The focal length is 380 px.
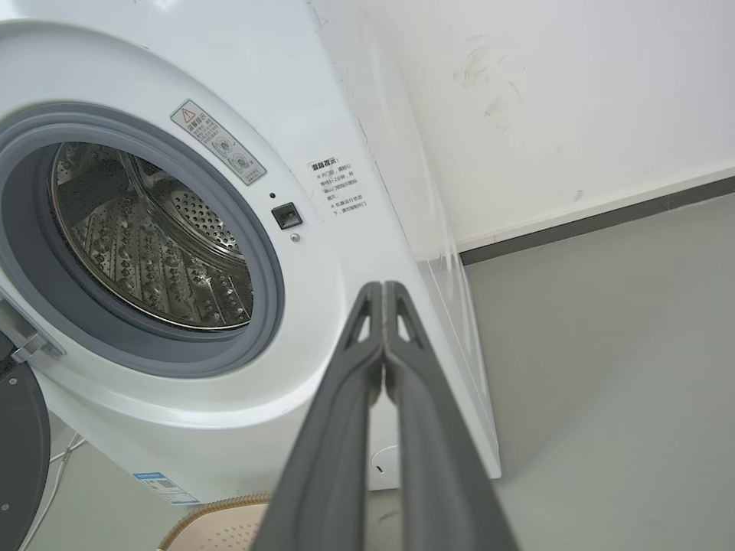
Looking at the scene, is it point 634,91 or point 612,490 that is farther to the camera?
point 634,91

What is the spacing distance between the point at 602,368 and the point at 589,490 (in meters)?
0.213

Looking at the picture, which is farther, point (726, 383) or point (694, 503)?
point (726, 383)

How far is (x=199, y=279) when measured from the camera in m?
0.804

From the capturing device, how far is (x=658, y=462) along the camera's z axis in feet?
1.567

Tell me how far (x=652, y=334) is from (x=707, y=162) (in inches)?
18.24

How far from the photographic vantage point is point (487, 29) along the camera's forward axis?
0.732 metres

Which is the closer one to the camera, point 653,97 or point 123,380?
point 123,380

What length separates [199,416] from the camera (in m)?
0.543

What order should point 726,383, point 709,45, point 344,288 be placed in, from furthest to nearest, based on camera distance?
1. point 709,45
2. point 726,383
3. point 344,288

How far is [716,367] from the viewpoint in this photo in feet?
1.770

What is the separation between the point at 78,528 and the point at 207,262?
25.52 inches

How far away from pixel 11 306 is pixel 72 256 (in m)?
0.093

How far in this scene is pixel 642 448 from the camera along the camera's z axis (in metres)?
0.500

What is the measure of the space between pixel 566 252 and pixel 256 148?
0.816 metres

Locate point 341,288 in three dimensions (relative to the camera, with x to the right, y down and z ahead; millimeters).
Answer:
(-26, 12, 367)

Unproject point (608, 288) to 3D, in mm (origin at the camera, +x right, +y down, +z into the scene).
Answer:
(491, 27, 752)

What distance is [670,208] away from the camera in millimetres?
853

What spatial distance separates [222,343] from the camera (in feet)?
1.714

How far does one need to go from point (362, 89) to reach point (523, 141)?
0.641m

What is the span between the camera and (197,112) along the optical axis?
30.4cm

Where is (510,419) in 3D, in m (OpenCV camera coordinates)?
(0.236, 0.239, 0.617)

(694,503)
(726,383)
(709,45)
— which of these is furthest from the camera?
(709,45)
